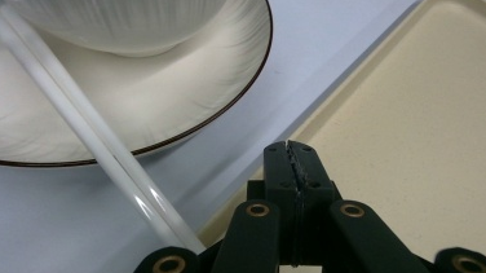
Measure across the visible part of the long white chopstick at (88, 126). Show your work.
Physical span ≈ 1.4 cm
Opposite edges: (78, 135), (101, 116)
Span in the image = sqrt((101 - 78)^2 + (135 - 116)^2) = 30 px
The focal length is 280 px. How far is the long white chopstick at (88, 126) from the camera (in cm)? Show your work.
Depth = focal length * physical span / span in the image = 280 * 1.4 / 30 = 13.1 cm
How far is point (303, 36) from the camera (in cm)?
20.7
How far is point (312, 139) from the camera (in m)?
0.160
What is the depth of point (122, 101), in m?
0.147
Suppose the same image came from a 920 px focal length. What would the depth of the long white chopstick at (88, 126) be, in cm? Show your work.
Depth = focal length * physical span / span in the image = 920 * 1.4 / 30 = 42.9 cm
